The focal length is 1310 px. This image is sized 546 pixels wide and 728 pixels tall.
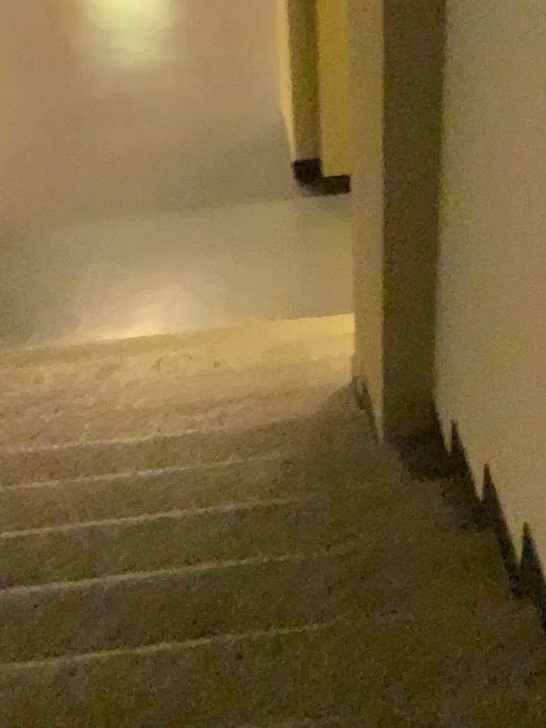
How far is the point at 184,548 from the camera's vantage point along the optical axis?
9.53ft

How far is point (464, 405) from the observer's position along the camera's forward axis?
9.19 feet

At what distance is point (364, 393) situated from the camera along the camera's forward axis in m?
3.42

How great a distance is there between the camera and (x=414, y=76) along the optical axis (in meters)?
2.68

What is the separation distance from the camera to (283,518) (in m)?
3.01

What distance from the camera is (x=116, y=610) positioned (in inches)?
103

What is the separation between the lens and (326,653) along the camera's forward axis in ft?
7.62

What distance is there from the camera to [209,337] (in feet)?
15.9
